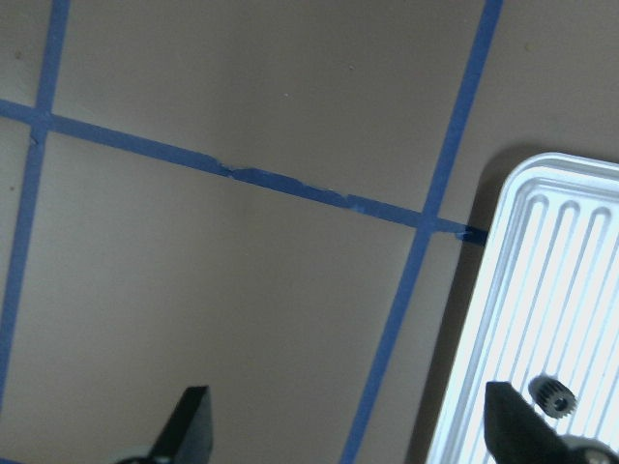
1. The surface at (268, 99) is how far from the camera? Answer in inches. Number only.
10.4
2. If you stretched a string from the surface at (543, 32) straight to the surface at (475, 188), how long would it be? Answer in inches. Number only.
3.8
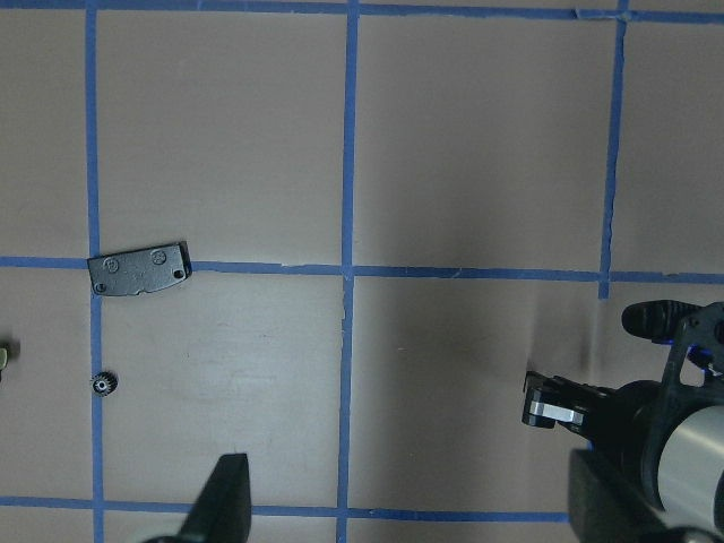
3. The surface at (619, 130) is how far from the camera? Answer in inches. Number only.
19.1
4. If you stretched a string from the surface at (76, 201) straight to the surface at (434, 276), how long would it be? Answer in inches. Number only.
13.6
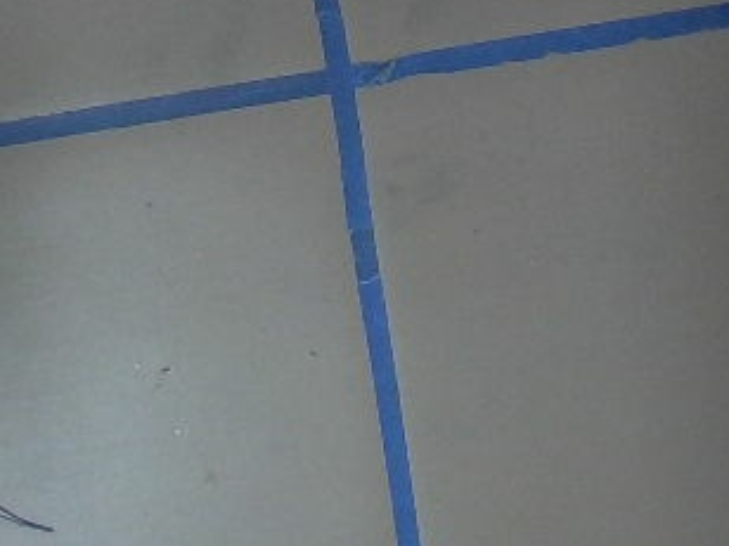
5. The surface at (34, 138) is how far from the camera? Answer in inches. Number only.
18.1
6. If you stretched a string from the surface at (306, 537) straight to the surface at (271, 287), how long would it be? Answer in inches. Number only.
4.5
